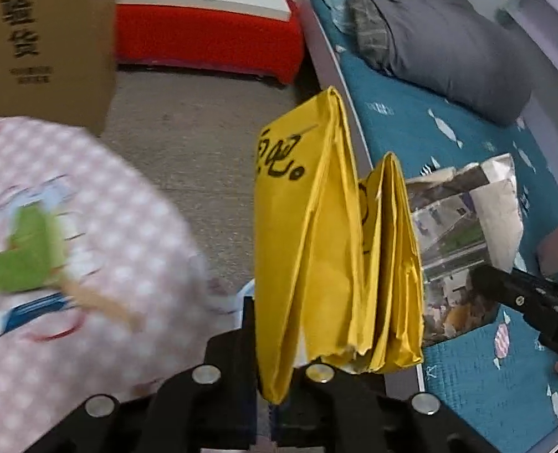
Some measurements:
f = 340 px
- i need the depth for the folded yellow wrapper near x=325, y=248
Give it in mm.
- 96mm.
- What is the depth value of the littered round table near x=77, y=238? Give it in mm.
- 271mm.
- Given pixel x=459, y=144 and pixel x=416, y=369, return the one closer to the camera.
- Pixel x=416, y=369.
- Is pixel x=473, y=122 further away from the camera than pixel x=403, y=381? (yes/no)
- Yes.
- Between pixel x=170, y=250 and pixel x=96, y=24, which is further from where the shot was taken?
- Pixel x=96, y=24.
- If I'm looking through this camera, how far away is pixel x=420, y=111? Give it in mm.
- 1054mm.
